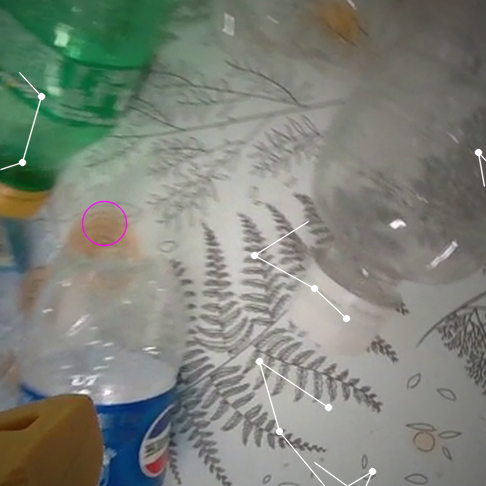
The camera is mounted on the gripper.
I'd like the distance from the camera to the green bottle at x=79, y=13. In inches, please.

About 8.0 inches

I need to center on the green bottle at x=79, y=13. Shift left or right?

Left

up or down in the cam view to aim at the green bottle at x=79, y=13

Up

